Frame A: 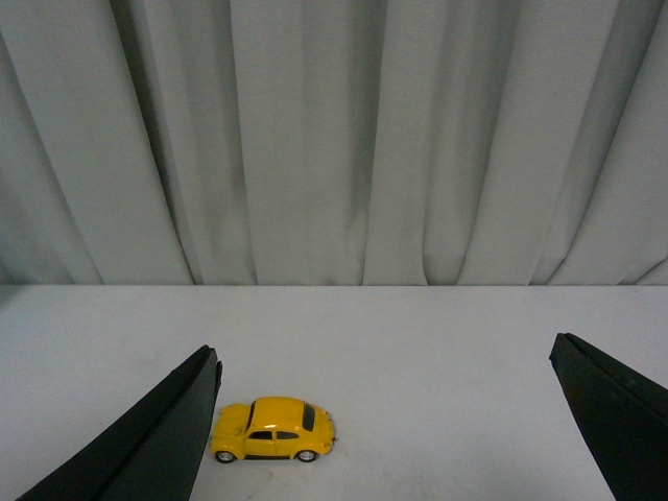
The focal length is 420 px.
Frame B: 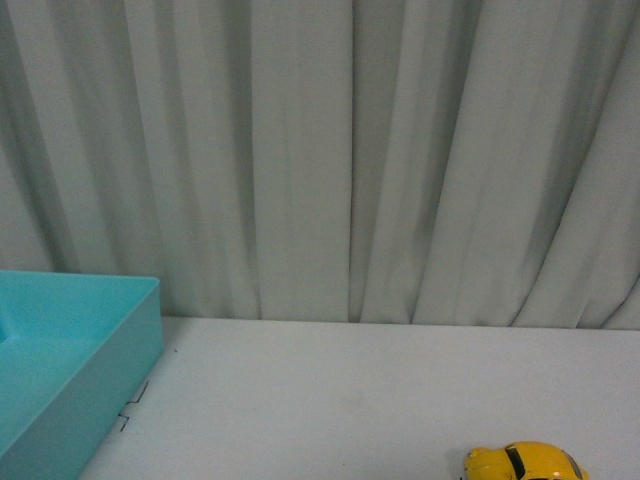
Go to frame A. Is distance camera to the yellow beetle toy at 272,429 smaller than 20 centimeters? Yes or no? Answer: no
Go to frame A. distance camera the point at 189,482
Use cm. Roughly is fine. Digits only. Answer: 8
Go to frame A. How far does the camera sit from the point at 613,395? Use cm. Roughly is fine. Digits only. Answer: 8
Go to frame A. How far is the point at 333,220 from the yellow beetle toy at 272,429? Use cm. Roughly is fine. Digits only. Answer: 25
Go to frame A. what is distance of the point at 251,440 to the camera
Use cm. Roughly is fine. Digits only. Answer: 33
